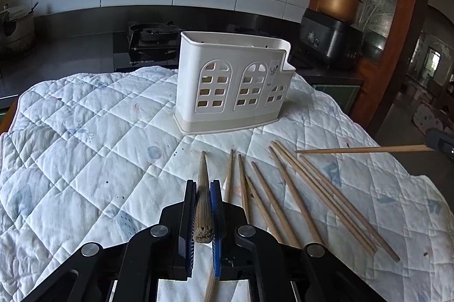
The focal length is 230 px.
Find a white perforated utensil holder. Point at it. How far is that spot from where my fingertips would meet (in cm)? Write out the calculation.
Where the fingertips would meet: at (203, 188), depth ≈ 13.1 cm
White perforated utensil holder: at (233, 78), depth ≈ 30.5 cm
Ahead = object depth − fingertip depth = 30.5 − 13.1 = 17.4 cm
Right of the fingertips ≈ 4.0 cm
Down from the fingertips ≈ -10.7 cm
Straight-line distance = √(ahead² + right² + down²) = √(17.4² + 4.0² + (-10.7)²) = 20.8 cm
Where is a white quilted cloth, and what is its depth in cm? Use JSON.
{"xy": [95, 153], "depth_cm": 28.4}
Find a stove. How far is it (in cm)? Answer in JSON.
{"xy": [146, 43], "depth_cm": 70.0}
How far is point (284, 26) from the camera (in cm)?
116.9
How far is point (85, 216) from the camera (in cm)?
20.7
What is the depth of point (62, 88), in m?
0.404
